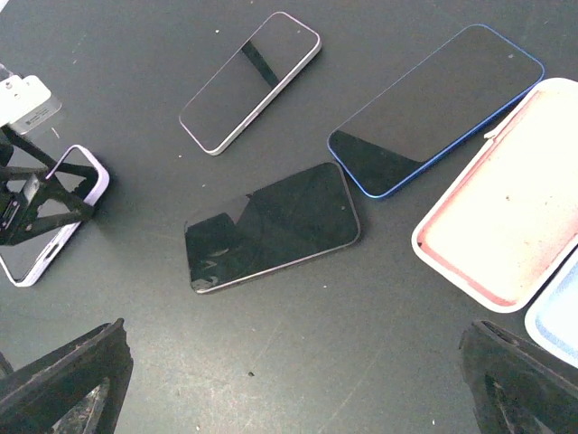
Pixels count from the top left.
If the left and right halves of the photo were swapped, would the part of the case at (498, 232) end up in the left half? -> yes
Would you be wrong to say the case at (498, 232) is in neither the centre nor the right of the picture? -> yes
